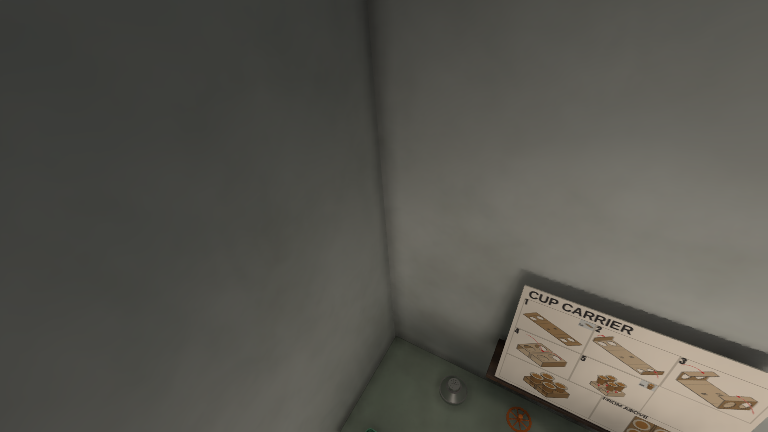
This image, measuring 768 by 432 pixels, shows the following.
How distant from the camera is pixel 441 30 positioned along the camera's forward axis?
54.6 centimetres

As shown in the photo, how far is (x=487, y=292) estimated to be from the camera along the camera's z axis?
871mm

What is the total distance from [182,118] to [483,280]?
70.7cm

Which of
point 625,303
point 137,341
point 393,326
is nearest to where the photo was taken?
point 137,341

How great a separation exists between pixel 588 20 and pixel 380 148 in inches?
16.61

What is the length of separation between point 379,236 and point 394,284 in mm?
233

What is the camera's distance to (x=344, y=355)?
3.035ft

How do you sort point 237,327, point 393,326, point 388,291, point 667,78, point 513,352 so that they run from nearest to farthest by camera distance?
point 667,78, point 237,327, point 513,352, point 388,291, point 393,326

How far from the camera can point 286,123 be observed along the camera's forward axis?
0.499 metres

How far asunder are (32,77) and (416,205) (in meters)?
0.647

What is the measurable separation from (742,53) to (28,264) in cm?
73.6

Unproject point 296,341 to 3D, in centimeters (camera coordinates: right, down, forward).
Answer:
(-17.2, 24.6, 69.5)

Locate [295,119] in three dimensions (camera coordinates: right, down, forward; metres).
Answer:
(-0.128, -0.140, 0.512)

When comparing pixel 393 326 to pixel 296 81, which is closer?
pixel 296 81

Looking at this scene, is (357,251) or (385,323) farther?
(385,323)

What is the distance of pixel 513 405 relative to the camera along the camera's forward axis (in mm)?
1071

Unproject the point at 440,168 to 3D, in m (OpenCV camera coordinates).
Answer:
(0.113, -0.095, 0.710)

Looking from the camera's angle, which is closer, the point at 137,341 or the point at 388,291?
the point at 137,341

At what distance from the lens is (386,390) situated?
1.127 m

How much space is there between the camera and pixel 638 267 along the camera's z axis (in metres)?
0.623

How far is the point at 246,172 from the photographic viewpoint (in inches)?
18.21

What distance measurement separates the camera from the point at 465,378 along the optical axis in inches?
44.84

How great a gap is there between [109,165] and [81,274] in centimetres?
10.5
